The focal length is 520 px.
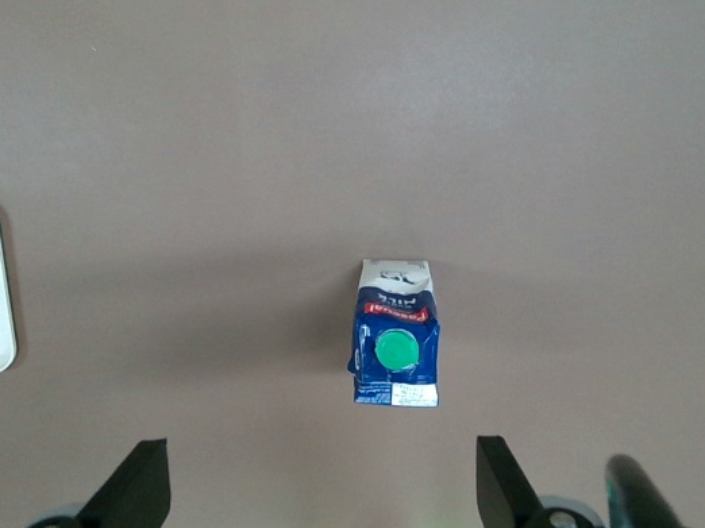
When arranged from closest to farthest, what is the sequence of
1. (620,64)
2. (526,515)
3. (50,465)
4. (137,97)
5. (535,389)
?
(526,515) < (620,64) < (137,97) < (535,389) < (50,465)

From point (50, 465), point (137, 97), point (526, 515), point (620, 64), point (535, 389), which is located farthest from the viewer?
point (50, 465)

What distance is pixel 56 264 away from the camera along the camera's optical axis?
0.626m

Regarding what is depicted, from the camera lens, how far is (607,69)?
1.792 ft

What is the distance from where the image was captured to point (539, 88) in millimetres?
554

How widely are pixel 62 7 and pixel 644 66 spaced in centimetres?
63.3

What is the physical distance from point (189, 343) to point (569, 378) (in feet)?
1.495

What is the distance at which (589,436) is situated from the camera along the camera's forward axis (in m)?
0.629

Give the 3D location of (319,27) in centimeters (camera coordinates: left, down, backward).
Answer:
(3.6, -25.4, -55.6)

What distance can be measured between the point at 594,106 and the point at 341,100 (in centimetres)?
27.4

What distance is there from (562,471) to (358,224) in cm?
39.4

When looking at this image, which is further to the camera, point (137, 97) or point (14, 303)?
point (14, 303)

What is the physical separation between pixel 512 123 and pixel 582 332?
254 millimetres

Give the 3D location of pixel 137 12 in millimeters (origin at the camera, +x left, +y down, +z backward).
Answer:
(235, -274, -564)

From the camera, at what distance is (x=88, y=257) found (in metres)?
0.622

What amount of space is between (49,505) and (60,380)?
18.2 cm

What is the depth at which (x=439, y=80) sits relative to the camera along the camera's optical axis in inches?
22.00

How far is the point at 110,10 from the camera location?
1.854 ft

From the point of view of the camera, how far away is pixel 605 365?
0.611m

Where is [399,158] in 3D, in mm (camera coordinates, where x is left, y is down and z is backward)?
(-52, -117, -578)

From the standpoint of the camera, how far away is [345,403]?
0.639 m

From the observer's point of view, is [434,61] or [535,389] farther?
[535,389]

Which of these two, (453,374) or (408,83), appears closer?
(408,83)
